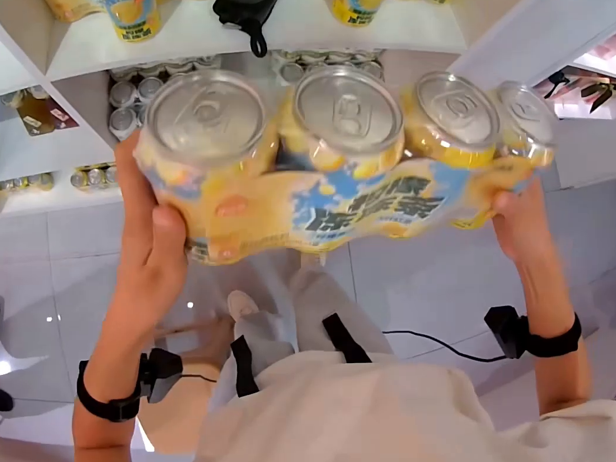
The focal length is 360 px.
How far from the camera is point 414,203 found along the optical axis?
0.209 metres

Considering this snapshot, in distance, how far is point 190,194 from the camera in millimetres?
144

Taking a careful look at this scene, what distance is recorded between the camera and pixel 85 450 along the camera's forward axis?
264mm

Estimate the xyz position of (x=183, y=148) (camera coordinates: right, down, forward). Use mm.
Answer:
(-50, -33, 137)

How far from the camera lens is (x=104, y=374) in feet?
0.766

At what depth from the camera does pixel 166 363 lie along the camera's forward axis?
0.997ft

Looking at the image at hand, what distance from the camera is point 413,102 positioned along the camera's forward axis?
177 millimetres

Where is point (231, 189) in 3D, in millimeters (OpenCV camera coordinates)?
(-32, -17, 149)

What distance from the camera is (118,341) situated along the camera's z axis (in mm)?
214

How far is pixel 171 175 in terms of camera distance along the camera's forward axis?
0.457 ft

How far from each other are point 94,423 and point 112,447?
0.037 meters

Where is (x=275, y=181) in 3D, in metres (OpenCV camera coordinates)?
(-0.014, -0.022, 0.158)

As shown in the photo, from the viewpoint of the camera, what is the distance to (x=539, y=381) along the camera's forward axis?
322 millimetres
